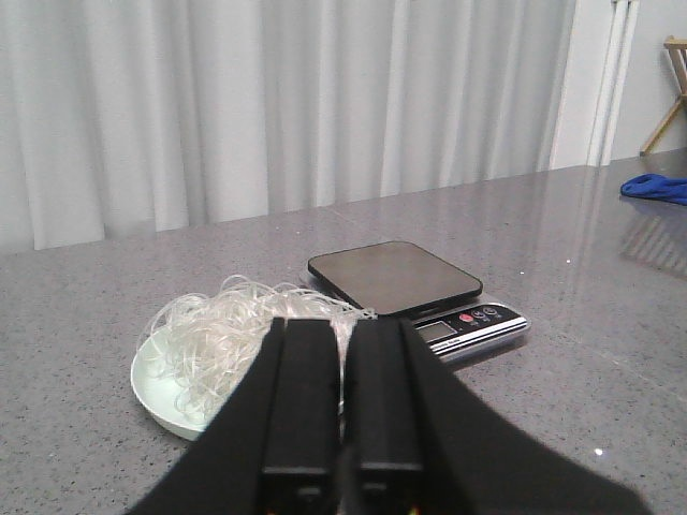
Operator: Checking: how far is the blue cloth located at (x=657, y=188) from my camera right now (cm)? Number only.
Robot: 94.7
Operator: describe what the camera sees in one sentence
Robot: A gripper is over a speckled grey surface with a pale dish of thin white strands beside a flat digital scale, with a white curtain behind and a blue cloth off to the right.
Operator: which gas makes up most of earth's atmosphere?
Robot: Nitrogen.
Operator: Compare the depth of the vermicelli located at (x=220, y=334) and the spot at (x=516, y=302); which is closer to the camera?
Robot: vermicelli located at (x=220, y=334)
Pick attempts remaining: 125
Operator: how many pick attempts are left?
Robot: There are 125 pick attempts left.
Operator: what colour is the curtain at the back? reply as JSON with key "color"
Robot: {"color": "white"}
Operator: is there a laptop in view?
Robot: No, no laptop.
